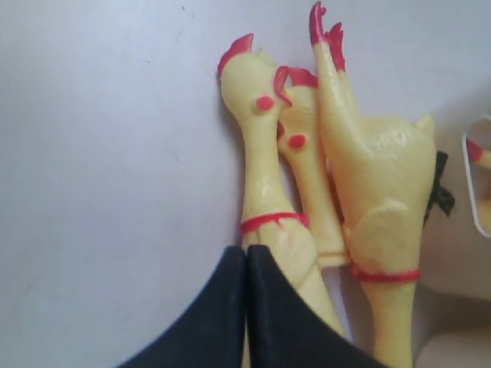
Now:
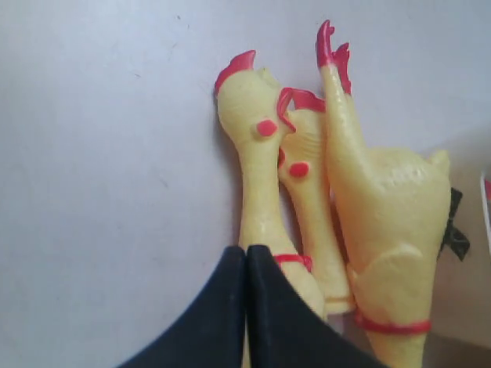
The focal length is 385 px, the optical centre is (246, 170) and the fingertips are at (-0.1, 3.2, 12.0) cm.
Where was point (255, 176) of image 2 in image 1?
[255, 146]
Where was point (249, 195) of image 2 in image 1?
[250, 163]
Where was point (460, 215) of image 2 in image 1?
[446, 175]
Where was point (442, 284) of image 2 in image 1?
[431, 240]
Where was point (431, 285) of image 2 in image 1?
[418, 237]
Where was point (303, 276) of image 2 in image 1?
[300, 230]
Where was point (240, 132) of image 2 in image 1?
[241, 109]
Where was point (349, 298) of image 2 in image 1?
[344, 253]
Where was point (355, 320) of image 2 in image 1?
[350, 273]
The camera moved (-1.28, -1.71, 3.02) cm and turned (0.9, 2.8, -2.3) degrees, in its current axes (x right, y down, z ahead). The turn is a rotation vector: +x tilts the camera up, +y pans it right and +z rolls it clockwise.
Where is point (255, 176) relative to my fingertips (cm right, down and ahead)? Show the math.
Match in image 1: (255, 146)
Lens distortion: small
Without the rotation = (255, 146) rotated by (-0.9, -2.8, 2.3) degrees = (237, 152)
Disparity in y = 152 - 176 = -24 px
Pixels from centre = 152 - 170 = -18 px
Depth = (focal length * move down - pixels from centre * move ahead) / disparity = (385 * (-1.71) - (-18) * 3.02) / (-24) = (-658.35 - (-54.36)) / (-24) = -603.99 / (-24) = 25.2 cm
Right of the camera = (x - centre x) * depth / focal length = (255 - 246) * 25.2 / 385 = 0.6 cm
Down from the camera = (y - centre y) * depth / focal length = (176 - 170) * 25.2 / 385 = 0.4 cm
From the fingertips = (right, down, depth) - fingertips = (0.6, 0.4, 25.2) - (-0.1, 3.2, 12.0) = (0.7, -2.8, 13.2) cm
Between the fingers? no
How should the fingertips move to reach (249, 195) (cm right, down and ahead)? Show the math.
Match in image 1: (250, 163)
Lens distortion: small
Without the rotation = (250, 163) rotated by (-0.9, -2.8, 2.3) degrees = (231, 169)
Disparity in y = 169 - 195 = -26 px
Pixels from centre = 169 - 170 = -1 px
Depth = (focal length * move down - pixels from centre * move ahead) / disparity = (385 * (-1.71) - (-1) * 3.02) / (-26) = (-658.35 - (-3.02)) / (-26) = -655.33 / (-26) = 25.2 cm
Right of the camera = (x - centre x) * depth / focal length = (249 - 246) * 25.2 / 385 = 0.2 cm
Down from the camera = (y - centre y) * depth / focal length = (195 - 170) * 25.2 / 385 = 1.6 cm
From the fingertips = (right, down, depth) - fingertips = (0.2, 1.6, 25.2) - (-0.1, 3.2, 12.0) = (0.3, -1.6, 13.2) cm
Between the fingers? no
